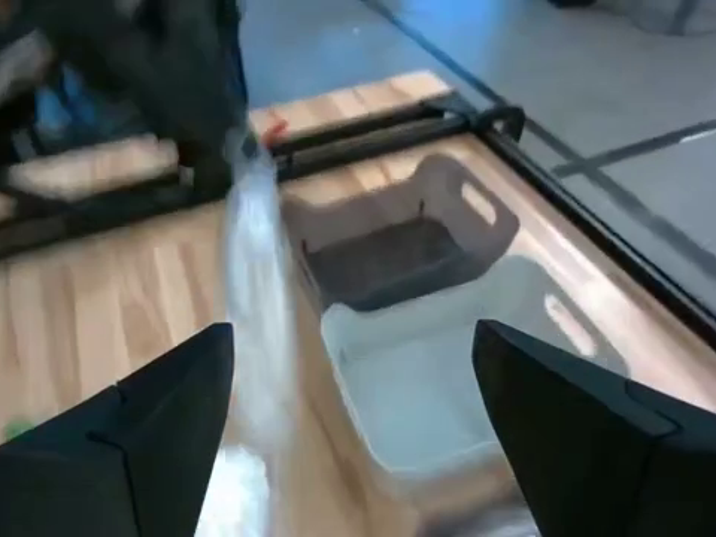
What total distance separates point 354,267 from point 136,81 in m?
0.358

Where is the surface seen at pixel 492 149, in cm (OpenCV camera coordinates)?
(17.8, -15.8, 66.3)

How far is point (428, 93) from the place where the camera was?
2.418 ft

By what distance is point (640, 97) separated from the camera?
2.547m

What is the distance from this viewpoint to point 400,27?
3.134 metres

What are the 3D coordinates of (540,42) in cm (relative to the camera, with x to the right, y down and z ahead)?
(108.6, -135.1, 298.4)

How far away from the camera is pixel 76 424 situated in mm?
60

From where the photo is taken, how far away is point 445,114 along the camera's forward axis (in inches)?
27.17

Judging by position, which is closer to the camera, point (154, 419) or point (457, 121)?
point (154, 419)

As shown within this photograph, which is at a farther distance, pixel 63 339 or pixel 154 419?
pixel 63 339

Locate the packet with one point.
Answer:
(254, 284)

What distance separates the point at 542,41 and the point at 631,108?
0.813 metres

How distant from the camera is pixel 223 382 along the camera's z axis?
9.4 cm

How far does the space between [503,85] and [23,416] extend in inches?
106.63

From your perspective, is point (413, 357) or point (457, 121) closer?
point (413, 357)

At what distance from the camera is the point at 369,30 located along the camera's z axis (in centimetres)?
311.6

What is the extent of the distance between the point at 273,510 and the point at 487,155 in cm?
50.3

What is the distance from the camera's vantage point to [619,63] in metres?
2.798
